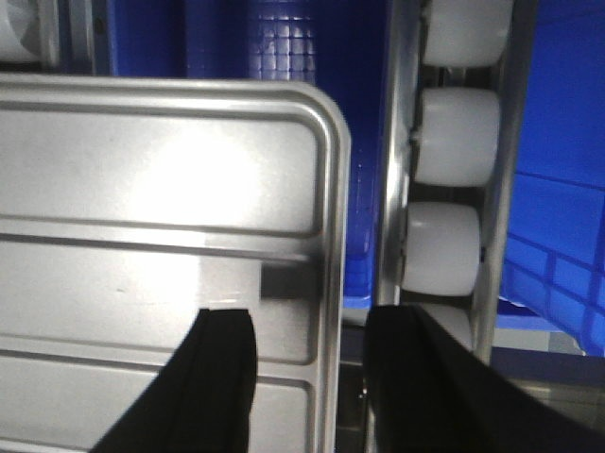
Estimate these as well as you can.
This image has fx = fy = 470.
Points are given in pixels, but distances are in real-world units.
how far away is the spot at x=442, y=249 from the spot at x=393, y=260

0.02 meters.

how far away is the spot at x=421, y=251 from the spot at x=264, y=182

0.06 meters.

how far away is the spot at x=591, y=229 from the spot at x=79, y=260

0.38 meters.

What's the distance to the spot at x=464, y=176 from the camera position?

0.15 meters.

